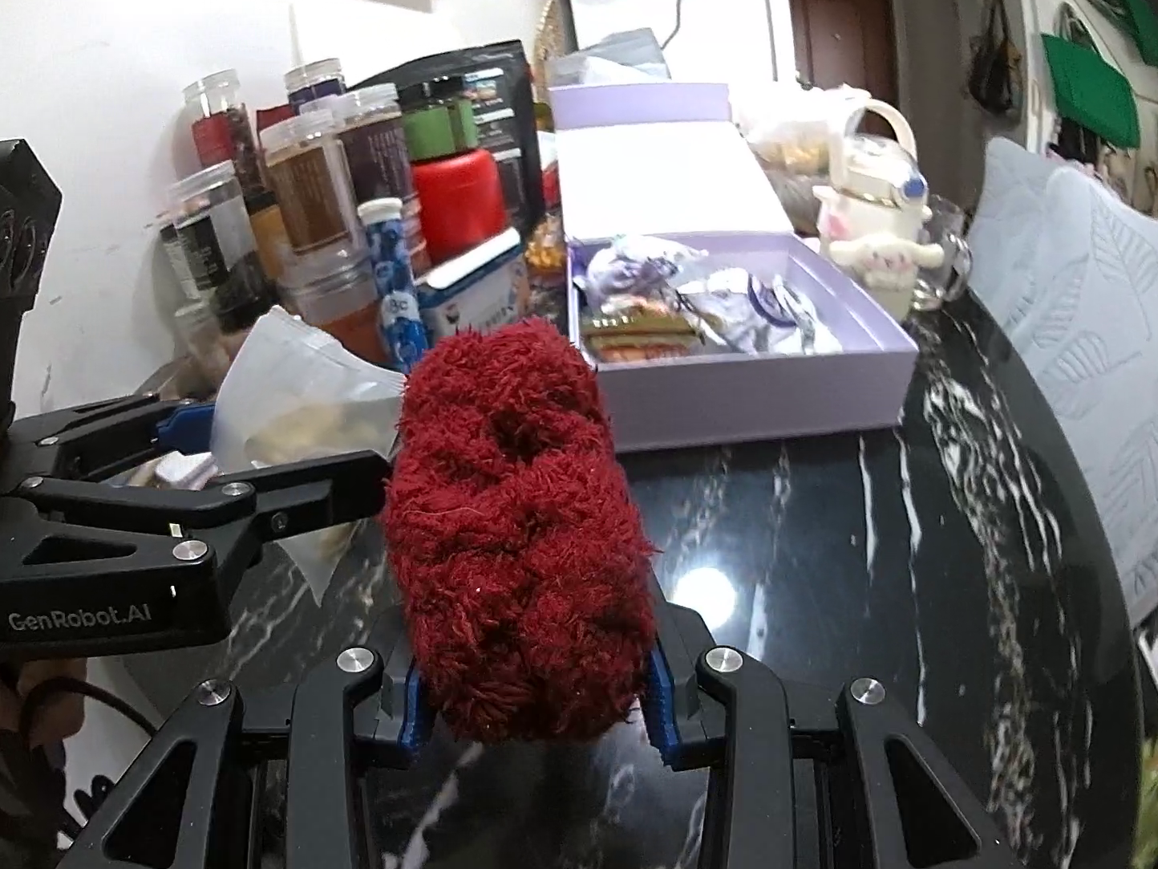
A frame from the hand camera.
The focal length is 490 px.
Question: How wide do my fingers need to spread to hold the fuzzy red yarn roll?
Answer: Around 4 cm, I'd say.

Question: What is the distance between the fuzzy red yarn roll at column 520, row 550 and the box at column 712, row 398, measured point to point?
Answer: Roughly 22 cm.

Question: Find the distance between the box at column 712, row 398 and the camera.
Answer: Roughly 27 cm.

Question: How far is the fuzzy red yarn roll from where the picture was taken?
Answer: Estimated at 8 cm.

